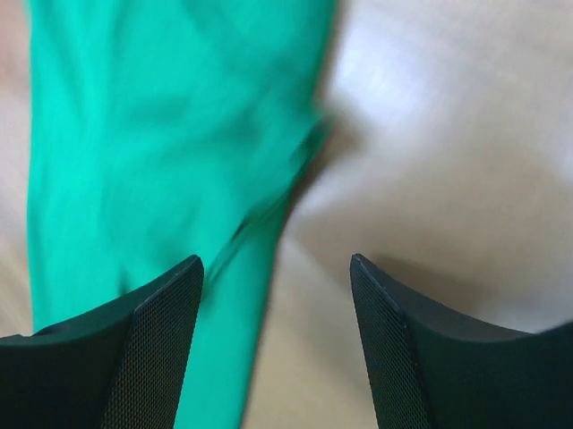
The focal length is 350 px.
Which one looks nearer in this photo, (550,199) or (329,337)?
(550,199)

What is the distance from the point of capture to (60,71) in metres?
0.239

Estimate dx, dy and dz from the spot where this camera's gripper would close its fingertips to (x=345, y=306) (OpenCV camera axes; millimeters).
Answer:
(33, 23, 18)

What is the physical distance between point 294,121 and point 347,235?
57mm

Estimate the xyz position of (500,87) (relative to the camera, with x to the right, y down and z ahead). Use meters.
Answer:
(0.073, -0.045, 0.120)

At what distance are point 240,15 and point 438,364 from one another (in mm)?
154

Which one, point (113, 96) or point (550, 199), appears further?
point (113, 96)

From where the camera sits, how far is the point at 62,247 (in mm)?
286

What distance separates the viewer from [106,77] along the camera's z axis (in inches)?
8.26

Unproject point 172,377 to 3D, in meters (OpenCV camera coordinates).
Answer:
(-0.037, 0.051, 0.110)

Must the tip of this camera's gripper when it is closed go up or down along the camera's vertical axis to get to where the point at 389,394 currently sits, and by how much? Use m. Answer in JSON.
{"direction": "down", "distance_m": 0.028}

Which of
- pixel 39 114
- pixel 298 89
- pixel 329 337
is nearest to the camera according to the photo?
pixel 298 89

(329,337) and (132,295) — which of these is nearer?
(132,295)

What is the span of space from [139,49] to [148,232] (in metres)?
0.105

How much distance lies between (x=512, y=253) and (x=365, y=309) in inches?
2.29

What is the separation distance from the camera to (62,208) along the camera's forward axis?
27.3 centimetres

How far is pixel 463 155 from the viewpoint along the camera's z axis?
129mm

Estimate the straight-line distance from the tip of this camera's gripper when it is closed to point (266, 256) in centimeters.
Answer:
3.3

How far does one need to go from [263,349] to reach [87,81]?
200mm

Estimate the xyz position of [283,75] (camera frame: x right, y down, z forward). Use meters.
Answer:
(-0.002, -0.061, 0.151)

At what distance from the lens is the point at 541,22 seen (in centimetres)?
11.1

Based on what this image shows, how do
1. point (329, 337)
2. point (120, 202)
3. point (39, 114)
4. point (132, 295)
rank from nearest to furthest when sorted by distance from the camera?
point (132, 295) < point (329, 337) < point (120, 202) < point (39, 114)

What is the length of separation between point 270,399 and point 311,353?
0.153 feet

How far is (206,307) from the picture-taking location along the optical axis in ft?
0.676

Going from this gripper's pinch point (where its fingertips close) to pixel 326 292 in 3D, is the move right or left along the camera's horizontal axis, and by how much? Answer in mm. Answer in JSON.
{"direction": "right", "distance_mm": 24}

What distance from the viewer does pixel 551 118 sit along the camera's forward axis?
11.4 cm

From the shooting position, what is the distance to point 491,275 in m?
0.132
